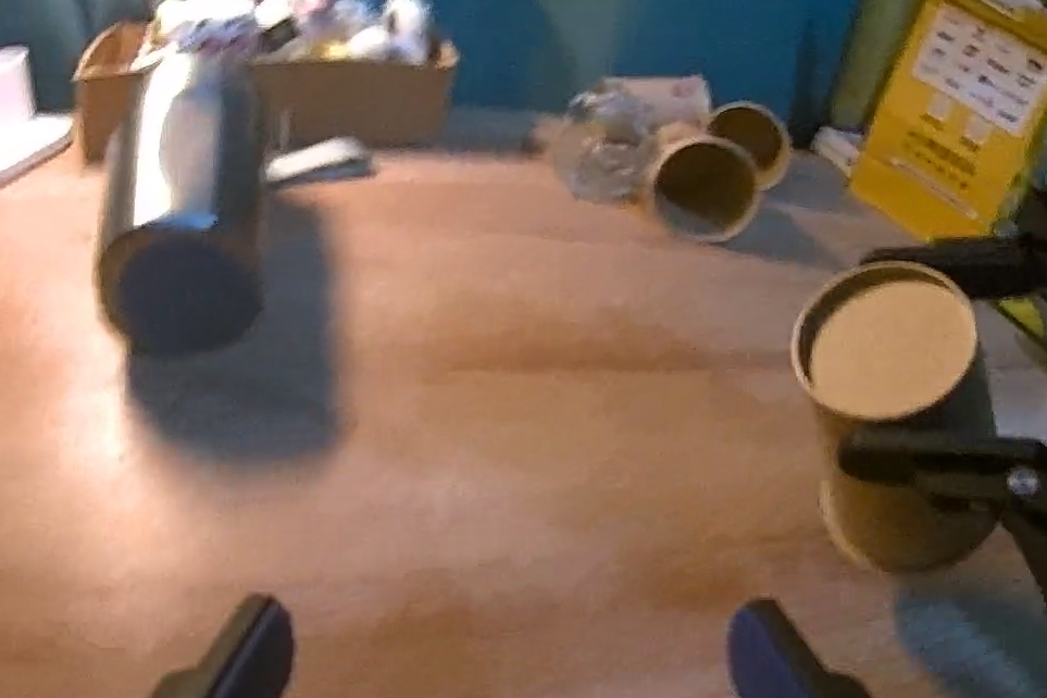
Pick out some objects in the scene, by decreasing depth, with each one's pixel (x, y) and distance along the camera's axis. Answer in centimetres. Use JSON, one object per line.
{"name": "brown cardboard box", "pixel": [375, 103], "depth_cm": 39.6}
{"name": "brown cardboard box", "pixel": [107, 83], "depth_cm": 31.6}

